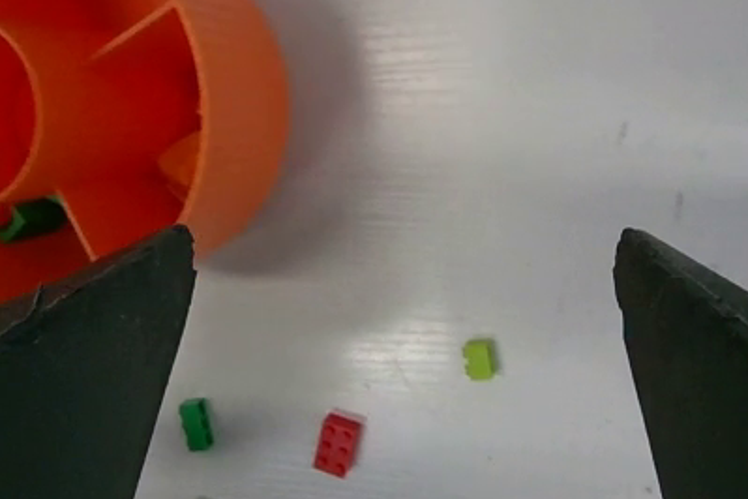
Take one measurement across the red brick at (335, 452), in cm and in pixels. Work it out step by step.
Actual size ≈ 2.7 cm
Endpoints: (330, 473), (346, 415)
Size in pixels = √((346 - 330)² + (473 - 415)²) = 60 px
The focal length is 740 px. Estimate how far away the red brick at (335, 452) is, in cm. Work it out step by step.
Distance = focal length · actual size / size in pixels = 740 · 2.7 / 60 = 33.3 cm
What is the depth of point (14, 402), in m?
0.087
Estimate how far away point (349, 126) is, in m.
0.329
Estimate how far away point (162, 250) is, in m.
0.134
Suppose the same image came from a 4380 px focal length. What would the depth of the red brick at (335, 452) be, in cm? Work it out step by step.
Distance = focal length · actual size / size in pixels = 4380 · 2.7 / 60 = 197.1 cm
